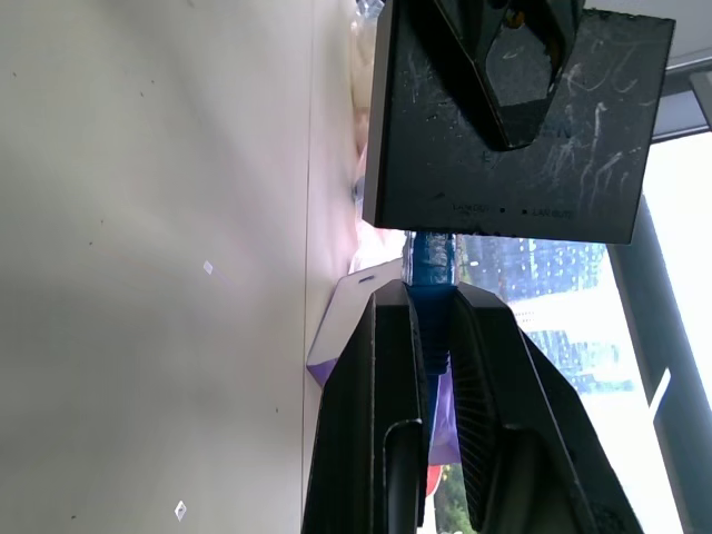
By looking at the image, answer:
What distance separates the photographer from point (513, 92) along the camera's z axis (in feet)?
0.256

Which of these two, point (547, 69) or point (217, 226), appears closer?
point (547, 69)

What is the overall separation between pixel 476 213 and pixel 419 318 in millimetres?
24

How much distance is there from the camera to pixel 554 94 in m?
0.080

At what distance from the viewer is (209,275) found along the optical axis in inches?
7.02

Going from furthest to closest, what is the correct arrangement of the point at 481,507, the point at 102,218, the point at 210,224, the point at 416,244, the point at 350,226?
1. the point at 350,226
2. the point at 210,224
3. the point at 102,218
4. the point at 416,244
5. the point at 481,507

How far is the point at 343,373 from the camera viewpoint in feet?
0.232

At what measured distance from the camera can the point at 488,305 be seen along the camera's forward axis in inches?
3.29

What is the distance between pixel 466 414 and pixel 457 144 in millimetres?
47

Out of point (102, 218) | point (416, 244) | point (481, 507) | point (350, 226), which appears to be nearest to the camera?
point (481, 507)

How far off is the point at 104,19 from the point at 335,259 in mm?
248

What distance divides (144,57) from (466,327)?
0.515 ft

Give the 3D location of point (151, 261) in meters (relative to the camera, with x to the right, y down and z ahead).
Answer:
(-0.066, -0.002, 0.146)

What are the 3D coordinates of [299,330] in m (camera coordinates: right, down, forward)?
(-0.032, 0.040, 0.273)

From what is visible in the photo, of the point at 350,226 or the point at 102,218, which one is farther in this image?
the point at 350,226

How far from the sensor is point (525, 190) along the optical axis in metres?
0.084

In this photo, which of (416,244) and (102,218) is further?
(102,218)

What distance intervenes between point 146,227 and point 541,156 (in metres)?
0.123

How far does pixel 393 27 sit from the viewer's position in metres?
0.077

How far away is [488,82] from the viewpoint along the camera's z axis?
0.251 ft

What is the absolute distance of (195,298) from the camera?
0.166m

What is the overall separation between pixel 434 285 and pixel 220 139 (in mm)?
156

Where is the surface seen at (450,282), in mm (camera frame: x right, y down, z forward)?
(21, 3, 91)
